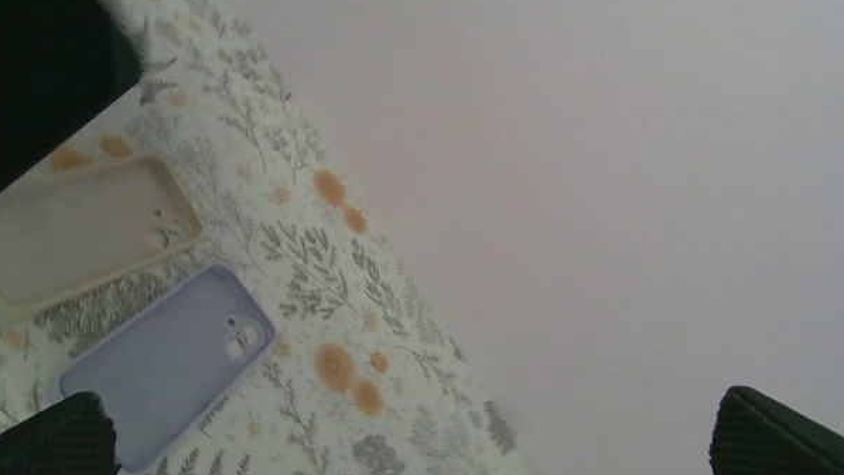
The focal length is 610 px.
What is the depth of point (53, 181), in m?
0.383
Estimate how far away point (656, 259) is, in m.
0.522
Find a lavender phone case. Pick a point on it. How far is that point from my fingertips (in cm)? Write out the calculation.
Where the fingertips would meet: at (419, 429), depth ≈ 9.5 cm
Lavender phone case: at (168, 362), depth ≈ 38.7 cm
Ahead = object depth − fingertip depth = 38.7 − 9.5 = 29.2 cm
Right of the fingertips ≈ -15.4 cm
Down from the fingertips ≈ 6.2 cm
Straight-line distance = √(ahead² + right² + down²) = √(29.2² + (-15.4)² + 6.2²) = 33.6 cm
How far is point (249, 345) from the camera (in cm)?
44.1
